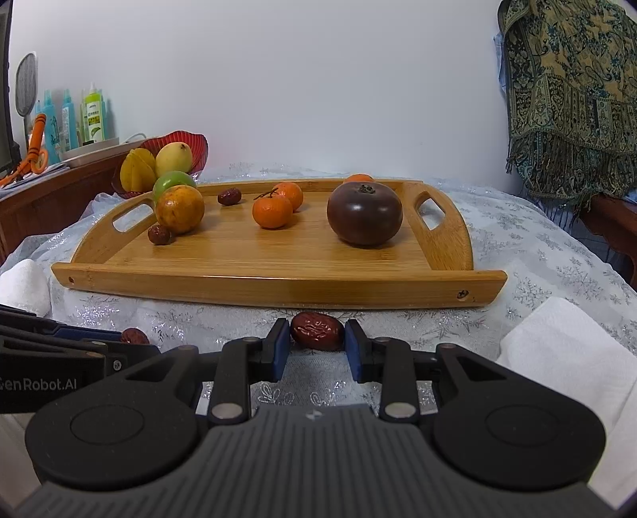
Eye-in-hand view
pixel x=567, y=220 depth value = 476 mm.
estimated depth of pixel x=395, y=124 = 628 mm.
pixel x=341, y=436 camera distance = 49 mm.
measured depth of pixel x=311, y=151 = 689 mm.
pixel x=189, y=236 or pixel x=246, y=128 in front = Pixel x=189, y=236.
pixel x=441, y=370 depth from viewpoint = 80 mm.
